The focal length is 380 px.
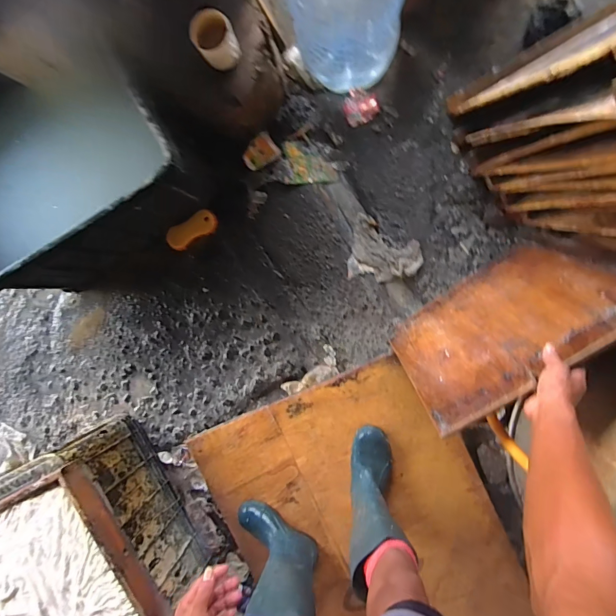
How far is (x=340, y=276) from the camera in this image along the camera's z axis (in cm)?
110.4

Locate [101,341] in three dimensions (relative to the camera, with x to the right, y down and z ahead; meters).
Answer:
(-0.649, 0.110, 1.207)

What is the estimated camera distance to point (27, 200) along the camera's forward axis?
109.1 centimetres

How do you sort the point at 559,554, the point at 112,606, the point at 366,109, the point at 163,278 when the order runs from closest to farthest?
the point at 559,554 → the point at 112,606 → the point at 366,109 → the point at 163,278

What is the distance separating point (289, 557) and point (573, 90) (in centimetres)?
121.9

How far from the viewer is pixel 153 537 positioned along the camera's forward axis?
1029 mm

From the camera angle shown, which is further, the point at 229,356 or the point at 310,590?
the point at 229,356

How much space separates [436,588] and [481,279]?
920 mm

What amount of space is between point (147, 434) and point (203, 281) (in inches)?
20.66

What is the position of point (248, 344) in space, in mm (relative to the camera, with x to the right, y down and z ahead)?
(-180, 118, 1159)

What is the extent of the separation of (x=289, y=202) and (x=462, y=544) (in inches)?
44.26

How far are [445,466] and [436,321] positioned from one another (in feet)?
1.373

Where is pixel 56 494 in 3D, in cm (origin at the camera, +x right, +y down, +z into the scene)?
(-55.9, 41.8, 83.4)

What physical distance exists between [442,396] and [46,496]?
2.907 ft

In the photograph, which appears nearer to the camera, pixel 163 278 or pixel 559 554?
pixel 559 554

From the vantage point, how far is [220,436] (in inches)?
45.60

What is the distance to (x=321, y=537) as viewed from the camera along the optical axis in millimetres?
1121

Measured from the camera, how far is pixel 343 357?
1106 mm

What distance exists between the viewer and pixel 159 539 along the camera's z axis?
1.043 meters

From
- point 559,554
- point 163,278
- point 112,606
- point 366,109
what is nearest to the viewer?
point 559,554

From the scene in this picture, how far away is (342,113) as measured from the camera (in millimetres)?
1064

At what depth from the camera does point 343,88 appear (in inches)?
41.99

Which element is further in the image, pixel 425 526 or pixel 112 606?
pixel 425 526
